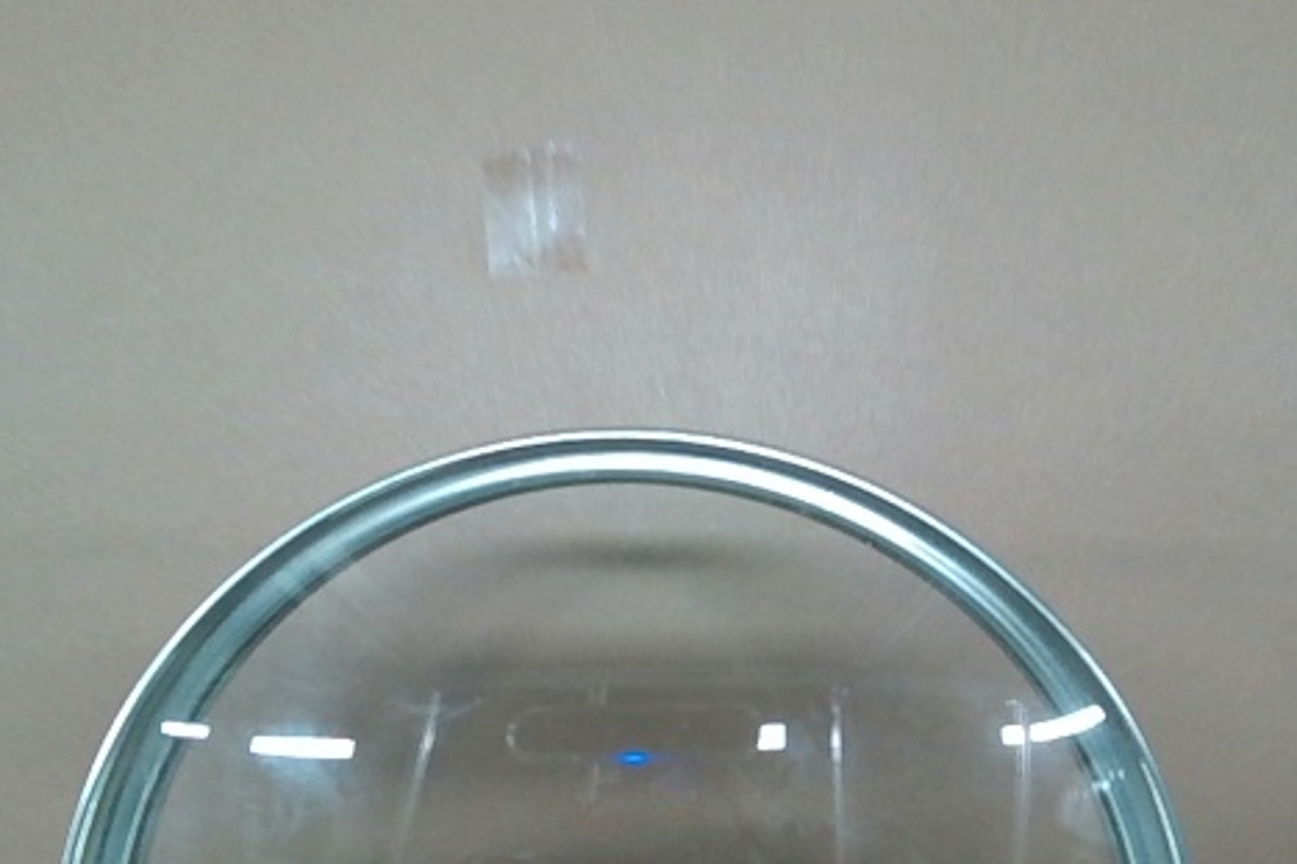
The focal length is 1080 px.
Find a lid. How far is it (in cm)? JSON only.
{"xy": [676, 687], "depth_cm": 26.2}
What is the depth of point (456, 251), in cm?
25.3
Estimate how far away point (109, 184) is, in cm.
24.9
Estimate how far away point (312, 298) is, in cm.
25.2
